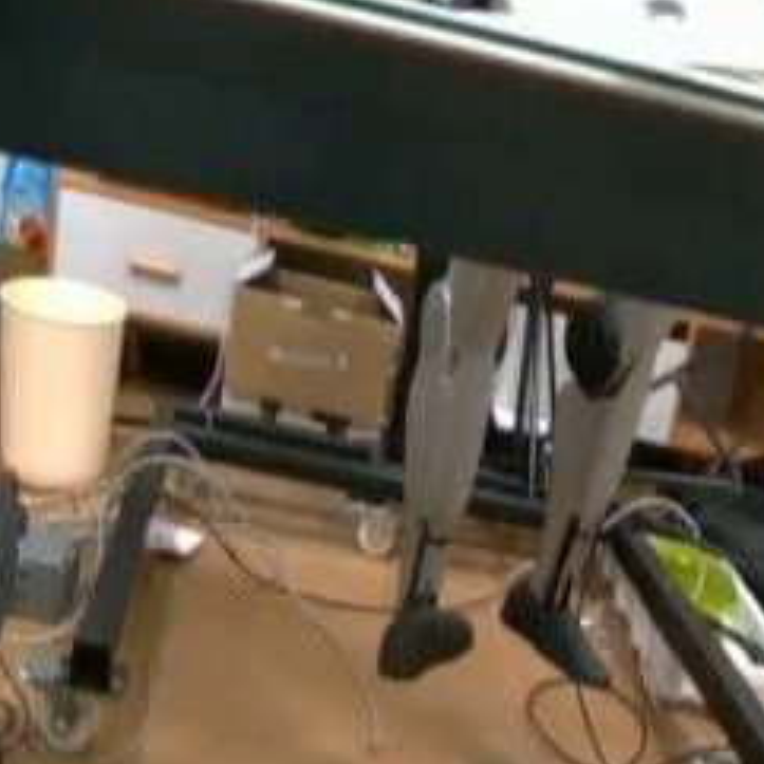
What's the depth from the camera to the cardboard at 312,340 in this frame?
Approximately 216cm.
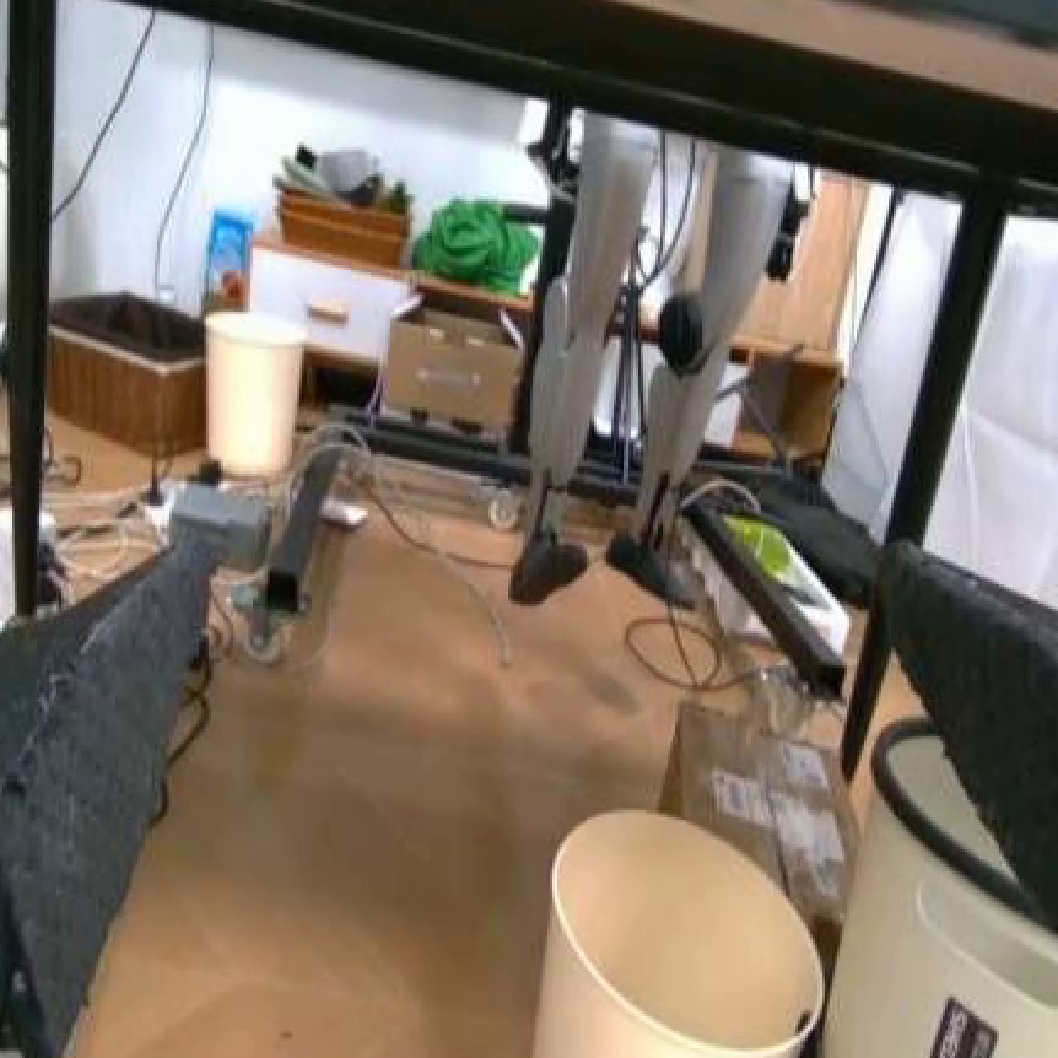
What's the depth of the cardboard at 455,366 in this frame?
Approximately 212cm.
